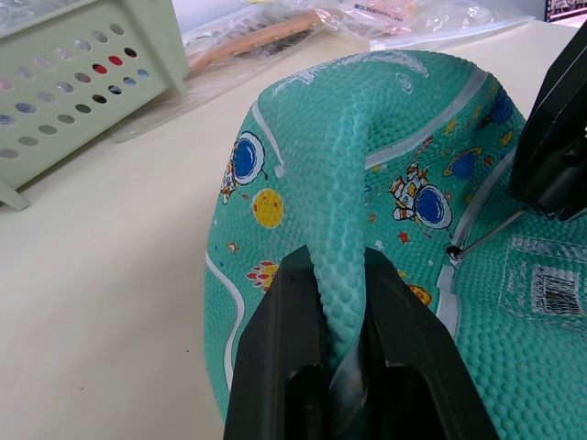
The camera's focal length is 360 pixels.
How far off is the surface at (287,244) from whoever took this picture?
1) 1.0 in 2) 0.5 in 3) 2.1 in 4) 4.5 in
4)
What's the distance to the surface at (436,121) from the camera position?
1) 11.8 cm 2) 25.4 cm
1)
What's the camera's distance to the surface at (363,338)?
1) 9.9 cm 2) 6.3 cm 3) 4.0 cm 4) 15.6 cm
2)
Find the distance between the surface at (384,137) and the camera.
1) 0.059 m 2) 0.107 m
2)
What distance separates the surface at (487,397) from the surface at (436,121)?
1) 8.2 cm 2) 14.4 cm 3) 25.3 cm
1)
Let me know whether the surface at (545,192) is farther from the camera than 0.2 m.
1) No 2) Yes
1)
